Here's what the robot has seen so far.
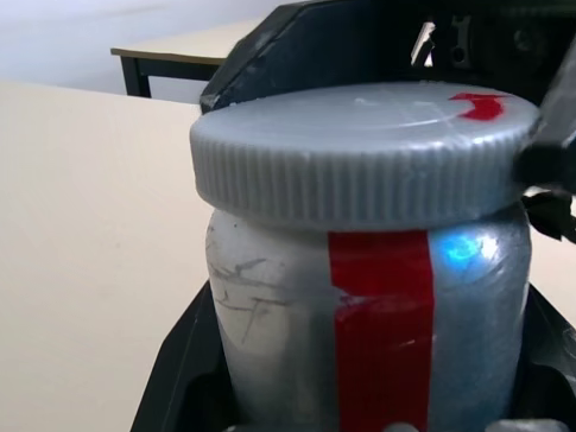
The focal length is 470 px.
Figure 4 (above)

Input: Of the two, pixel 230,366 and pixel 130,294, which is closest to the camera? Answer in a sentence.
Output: Pixel 230,366 sits closer.
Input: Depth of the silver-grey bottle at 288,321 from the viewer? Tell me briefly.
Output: Depth: 6.8 cm.
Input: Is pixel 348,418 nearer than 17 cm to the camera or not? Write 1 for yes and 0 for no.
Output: 1
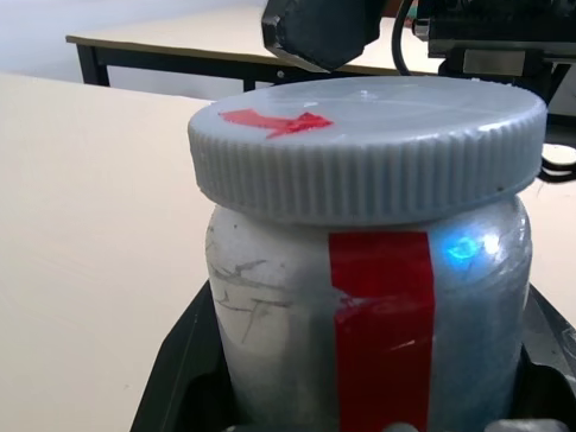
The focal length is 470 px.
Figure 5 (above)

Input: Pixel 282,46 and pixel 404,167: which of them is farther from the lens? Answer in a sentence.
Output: I think pixel 282,46.
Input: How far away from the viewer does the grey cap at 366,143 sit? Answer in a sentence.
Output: I'd estimate 6.0 cm.
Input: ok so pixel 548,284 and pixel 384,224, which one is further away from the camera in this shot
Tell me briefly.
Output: Looks like pixel 548,284.
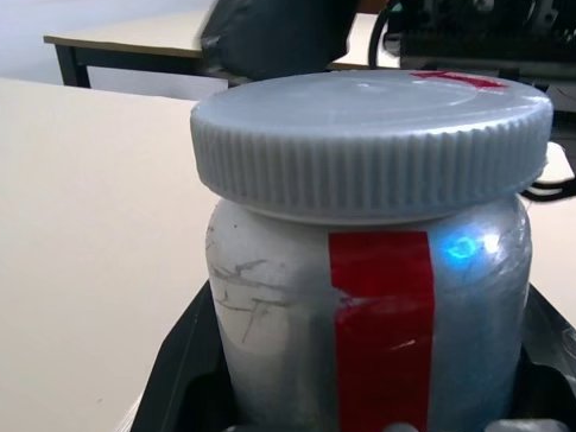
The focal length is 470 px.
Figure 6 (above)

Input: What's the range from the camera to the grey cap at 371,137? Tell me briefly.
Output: Somewhere near 6.0 cm.
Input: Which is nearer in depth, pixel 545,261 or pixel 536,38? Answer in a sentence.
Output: Pixel 536,38 is the nearer one.
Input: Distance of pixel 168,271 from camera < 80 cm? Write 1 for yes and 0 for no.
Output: 1
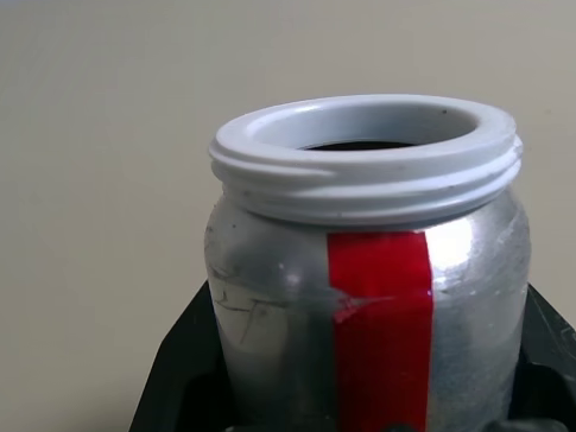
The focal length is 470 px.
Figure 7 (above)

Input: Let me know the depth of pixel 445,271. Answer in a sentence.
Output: It's 6.4 cm away.
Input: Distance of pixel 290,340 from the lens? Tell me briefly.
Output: Roughly 6.8 cm from the viewpoint.
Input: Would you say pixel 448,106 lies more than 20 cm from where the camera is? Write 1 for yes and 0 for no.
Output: 0
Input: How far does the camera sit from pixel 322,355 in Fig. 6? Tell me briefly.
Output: 7.0 cm or so.
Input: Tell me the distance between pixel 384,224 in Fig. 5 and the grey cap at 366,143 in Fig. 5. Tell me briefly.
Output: About 1.2 cm, straight-line.
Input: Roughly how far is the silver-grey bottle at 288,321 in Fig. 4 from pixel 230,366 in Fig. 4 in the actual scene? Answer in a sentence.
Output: I'd say 2.0 cm.
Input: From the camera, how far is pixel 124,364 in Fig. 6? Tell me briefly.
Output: 25.7 cm from the camera.
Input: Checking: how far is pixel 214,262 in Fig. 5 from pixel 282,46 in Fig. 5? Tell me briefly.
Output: 7.0 cm
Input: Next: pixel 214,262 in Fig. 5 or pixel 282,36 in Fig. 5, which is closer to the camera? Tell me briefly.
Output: pixel 214,262 in Fig. 5
